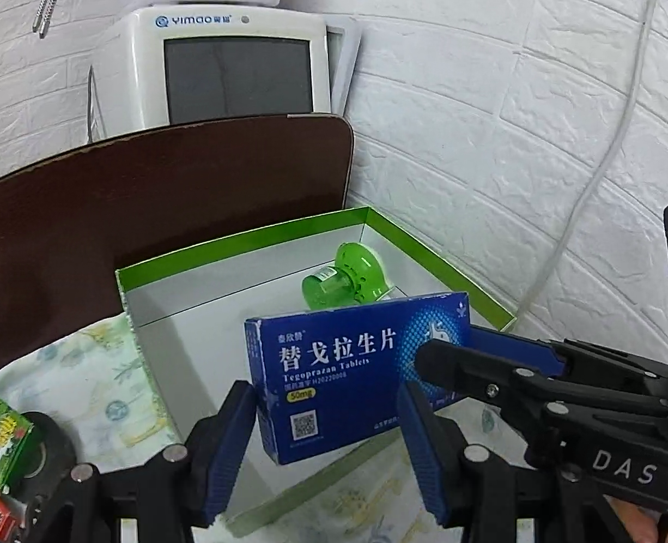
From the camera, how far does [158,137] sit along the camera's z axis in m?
0.202

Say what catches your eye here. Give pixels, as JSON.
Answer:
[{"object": "green tray", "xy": [130, 297]}]

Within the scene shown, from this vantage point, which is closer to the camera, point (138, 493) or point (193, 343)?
point (138, 493)

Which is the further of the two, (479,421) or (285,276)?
(285,276)

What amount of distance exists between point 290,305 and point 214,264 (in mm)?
83

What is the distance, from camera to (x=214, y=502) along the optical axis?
62mm

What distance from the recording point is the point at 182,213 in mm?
250

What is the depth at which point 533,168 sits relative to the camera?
0.238 metres

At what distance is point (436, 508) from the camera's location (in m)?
0.062

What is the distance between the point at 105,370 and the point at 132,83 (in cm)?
23.6

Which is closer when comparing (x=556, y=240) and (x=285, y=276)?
(x=556, y=240)

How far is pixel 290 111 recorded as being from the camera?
31.6cm

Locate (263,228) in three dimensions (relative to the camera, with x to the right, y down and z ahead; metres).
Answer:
(-0.063, -0.040, 0.296)

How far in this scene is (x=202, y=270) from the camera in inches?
10.87

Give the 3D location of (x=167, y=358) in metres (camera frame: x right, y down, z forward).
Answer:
(-0.137, 0.068, 0.242)

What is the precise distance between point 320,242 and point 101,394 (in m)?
0.257

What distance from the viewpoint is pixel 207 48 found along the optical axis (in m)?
0.231

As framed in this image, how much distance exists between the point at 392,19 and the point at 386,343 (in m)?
0.332
